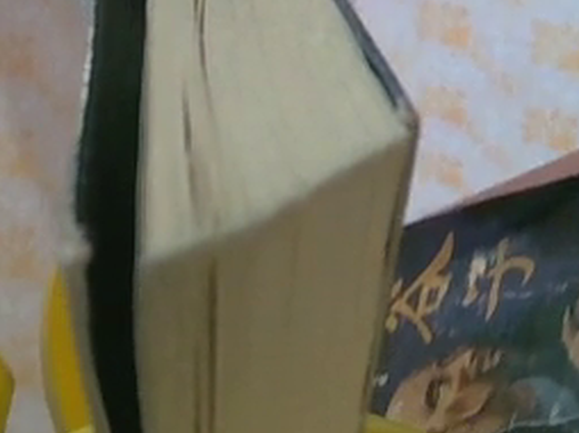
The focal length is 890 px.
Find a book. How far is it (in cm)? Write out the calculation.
Position in the image: (247, 146)
Endpoints: (73, 208), (398, 234)
Apparent size = sqrt((398 - 73)^2 + (234 - 208)^2) = 326 px
Actual size ≈ 2.0 cm
Distance = focal length * actual size / apparent size = 890 * 2.0 / 326 = 5.5 cm
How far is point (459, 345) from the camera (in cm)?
30.4
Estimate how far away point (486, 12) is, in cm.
65.2
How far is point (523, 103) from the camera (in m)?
0.701
